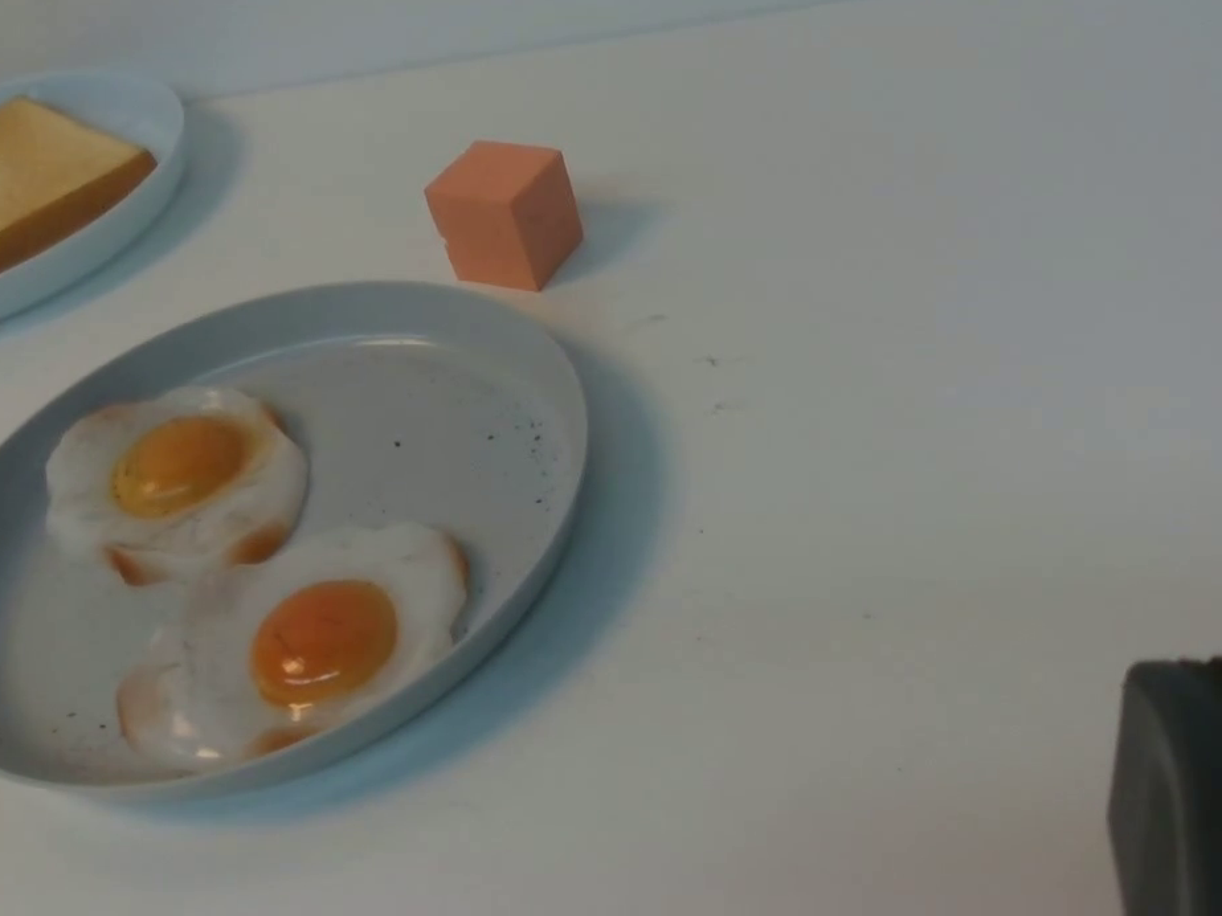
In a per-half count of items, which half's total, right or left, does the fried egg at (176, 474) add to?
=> Left
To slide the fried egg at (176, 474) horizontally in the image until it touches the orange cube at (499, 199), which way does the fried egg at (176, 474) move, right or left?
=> Right
